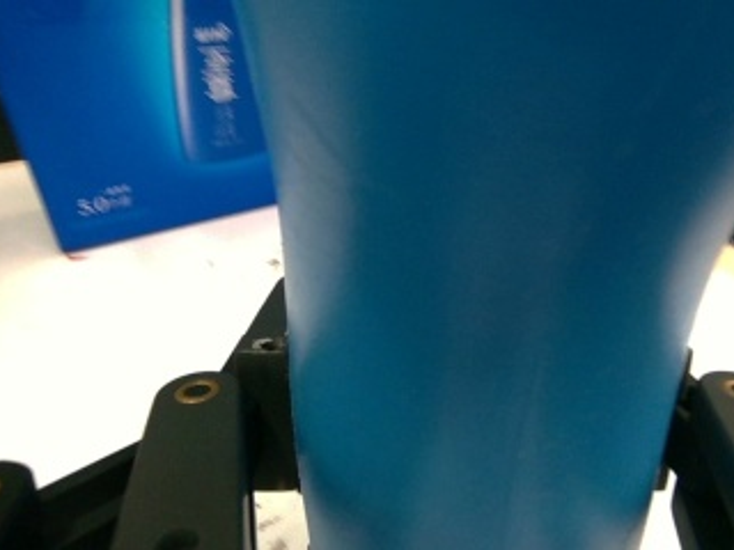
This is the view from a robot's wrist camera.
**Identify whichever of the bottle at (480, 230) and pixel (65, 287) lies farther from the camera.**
pixel (65, 287)

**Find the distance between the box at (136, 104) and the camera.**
32.6 cm

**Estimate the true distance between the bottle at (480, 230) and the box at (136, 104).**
33.8 cm

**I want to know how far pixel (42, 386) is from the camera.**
24.2 cm

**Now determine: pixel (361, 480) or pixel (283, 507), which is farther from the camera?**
pixel (283, 507)

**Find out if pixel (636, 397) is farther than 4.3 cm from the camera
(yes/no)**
yes

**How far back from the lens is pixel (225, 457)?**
6.1 cm

